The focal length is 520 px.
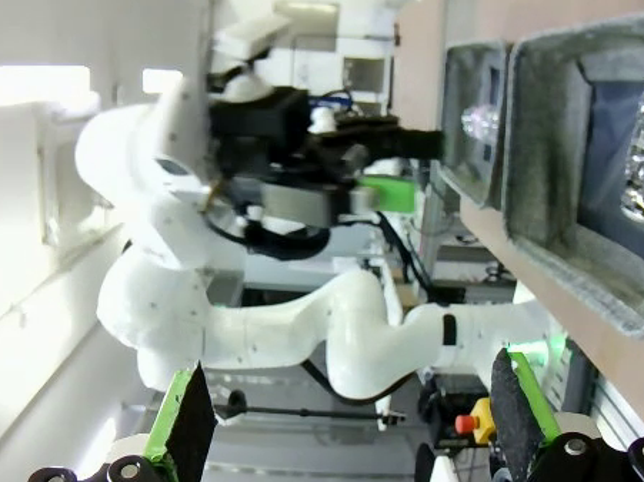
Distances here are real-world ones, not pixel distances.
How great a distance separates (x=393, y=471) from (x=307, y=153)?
3622 millimetres

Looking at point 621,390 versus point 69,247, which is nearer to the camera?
point 621,390

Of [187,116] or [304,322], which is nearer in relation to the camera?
[187,116]

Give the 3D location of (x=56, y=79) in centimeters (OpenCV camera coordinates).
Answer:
(-139.9, -85.0, 241.8)

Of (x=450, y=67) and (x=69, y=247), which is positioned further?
(x=69, y=247)

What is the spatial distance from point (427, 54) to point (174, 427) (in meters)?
1.94

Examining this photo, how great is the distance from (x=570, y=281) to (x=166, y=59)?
4297mm

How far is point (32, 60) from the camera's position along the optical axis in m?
2.17

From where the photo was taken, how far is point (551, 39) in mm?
436

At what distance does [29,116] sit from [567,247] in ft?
8.04

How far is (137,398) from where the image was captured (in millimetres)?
3751

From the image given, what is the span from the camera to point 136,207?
45.4cm

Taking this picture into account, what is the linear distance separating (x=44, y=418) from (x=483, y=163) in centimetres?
255.3

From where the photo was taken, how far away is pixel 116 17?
3060mm

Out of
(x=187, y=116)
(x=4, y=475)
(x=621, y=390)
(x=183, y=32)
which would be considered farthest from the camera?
(x=183, y=32)

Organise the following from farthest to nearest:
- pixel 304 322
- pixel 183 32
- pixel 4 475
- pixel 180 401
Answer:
pixel 183 32, pixel 4 475, pixel 304 322, pixel 180 401

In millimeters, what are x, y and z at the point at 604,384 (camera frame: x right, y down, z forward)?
(418, 213, 676)

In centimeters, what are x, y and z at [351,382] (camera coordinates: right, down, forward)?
(4.7, 22.1, 79.3)

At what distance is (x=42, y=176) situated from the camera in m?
2.35

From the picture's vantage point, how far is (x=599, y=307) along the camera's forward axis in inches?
14.13

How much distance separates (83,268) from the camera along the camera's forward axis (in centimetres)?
284.7

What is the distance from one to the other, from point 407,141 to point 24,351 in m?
2.41

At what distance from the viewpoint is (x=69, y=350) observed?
105.29 inches
